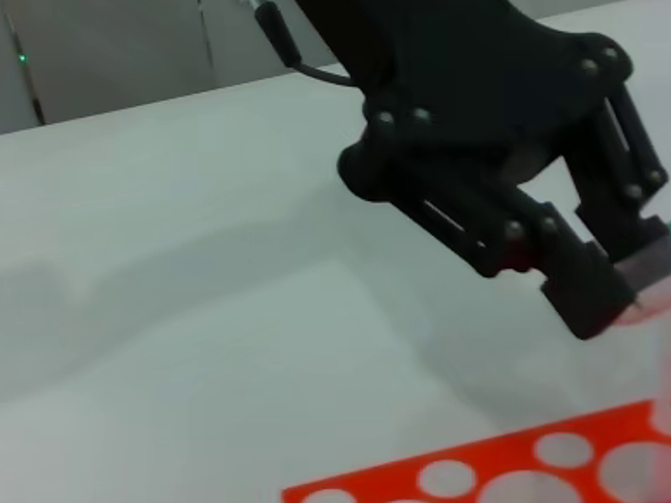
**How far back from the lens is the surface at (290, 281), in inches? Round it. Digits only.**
22

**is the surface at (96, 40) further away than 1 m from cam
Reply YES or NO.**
YES

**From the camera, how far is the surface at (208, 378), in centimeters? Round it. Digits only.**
49

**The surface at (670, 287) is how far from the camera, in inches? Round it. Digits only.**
11

